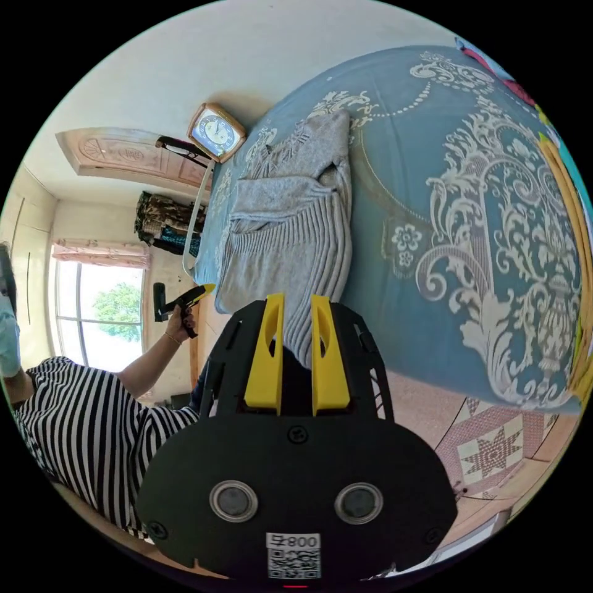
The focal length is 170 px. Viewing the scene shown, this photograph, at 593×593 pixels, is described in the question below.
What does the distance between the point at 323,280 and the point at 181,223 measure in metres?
2.345

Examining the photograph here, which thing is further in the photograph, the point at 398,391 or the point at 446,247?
the point at 398,391

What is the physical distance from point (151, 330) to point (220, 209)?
301.8cm

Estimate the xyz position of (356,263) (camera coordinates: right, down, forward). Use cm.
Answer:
(8.6, -5.6, 24.3)

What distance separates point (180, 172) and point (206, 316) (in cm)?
222.9

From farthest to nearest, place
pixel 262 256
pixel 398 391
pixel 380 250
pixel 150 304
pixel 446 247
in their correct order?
pixel 150 304, pixel 398 391, pixel 262 256, pixel 380 250, pixel 446 247

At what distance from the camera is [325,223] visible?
0.269 meters

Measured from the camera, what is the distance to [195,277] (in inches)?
38.58

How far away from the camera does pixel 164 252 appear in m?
2.335

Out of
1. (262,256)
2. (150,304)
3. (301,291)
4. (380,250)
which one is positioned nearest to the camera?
(380,250)

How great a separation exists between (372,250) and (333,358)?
201 millimetres

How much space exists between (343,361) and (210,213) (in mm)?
1164

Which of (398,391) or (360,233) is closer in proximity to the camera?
(360,233)

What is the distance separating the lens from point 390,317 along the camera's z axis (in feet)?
0.660

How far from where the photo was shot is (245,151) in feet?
2.191

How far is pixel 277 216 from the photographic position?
14.33 inches

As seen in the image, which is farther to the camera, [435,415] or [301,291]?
[435,415]

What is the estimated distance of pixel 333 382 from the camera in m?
0.067

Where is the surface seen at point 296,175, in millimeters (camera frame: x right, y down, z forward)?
(-4, -291, 340)

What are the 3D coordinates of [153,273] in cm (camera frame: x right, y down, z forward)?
(-245.1, -46.9, 231.2)

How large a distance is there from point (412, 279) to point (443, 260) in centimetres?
4.5

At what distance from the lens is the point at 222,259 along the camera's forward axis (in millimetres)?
666

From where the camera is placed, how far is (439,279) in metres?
0.162
